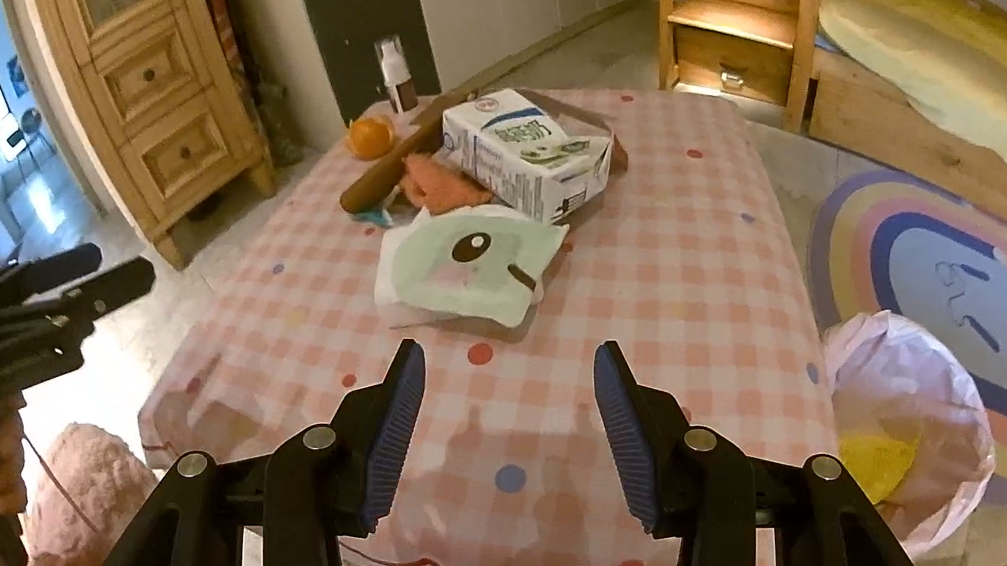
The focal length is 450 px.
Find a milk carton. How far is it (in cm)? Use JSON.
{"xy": [528, 154], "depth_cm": 26.5}
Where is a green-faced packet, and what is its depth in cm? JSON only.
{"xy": [467, 270], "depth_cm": 24.2}
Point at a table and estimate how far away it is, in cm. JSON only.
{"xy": [684, 258], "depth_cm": 28.0}
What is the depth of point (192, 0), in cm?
80.0
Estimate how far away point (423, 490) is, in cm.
19.1
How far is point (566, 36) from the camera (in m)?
1.869
